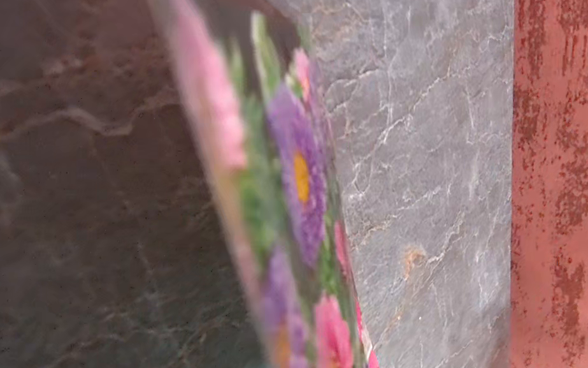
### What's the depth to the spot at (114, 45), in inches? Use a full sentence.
The spot at (114, 45) lies at roughly 3.9 in from the camera.

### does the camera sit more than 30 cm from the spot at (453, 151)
Nope

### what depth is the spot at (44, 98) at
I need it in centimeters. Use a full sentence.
The spot at (44, 98) has a depth from the camera of 9.1 cm.

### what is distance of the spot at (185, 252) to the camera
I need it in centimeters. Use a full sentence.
The spot at (185, 252) has a depth from the camera of 11.0 cm.

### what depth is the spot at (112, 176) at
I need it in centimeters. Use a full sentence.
From the viewpoint of this photo, the spot at (112, 176) is 9.8 cm away.

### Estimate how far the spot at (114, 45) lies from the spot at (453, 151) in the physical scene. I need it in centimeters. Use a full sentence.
The actual distance between the spot at (453, 151) and the spot at (114, 45) is close to 16.3 cm.

